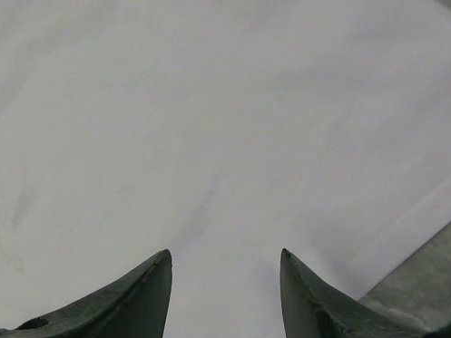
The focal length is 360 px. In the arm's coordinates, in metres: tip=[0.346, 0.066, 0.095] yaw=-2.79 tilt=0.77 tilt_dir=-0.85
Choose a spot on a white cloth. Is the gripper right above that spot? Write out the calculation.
White cloth: pixel (224, 133)
Going straight down, the gripper lands at: (273, 224)
Offset right in the image ≈ -0.032 m
Offset up in the image ≈ 0.058 m
Image right, in the arm's axes = (cos(yaw), sin(yaw)) = (cos(-2.79), sin(-2.79)) = (-0.939, -0.344)
Image up, in the arm's axes = (-sin(yaw), cos(yaw)) = (0.344, -0.939)
Move = offset right · image right + offset up · image up = -0.032 · (-0.939, -0.344) + 0.058 · (0.344, -0.939) = (0.050, -0.043) m
New position = tip + move = (0.346, 0.066) + (0.050, -0.043) = (0.396, 0.023) m
Distance to move = √(0.050² + (-0.043)²) = 0.066 m
Lined up (within 0.02 m)? 0.066 ≥ 0.02, so no
